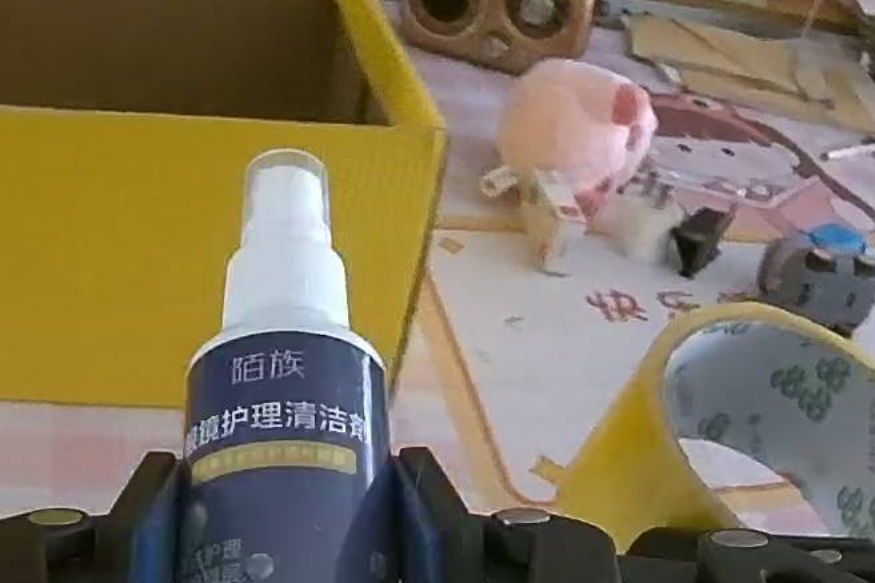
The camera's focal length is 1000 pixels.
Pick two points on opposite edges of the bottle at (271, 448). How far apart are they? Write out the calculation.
True span ~ 2.8 cm
Endpoints: (184, 448), (387, 448)
Span in pixels = 387 - 184 = 203 px
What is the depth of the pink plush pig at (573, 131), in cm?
53.4
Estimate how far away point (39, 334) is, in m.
0.34
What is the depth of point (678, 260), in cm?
50.0
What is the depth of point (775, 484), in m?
0.35
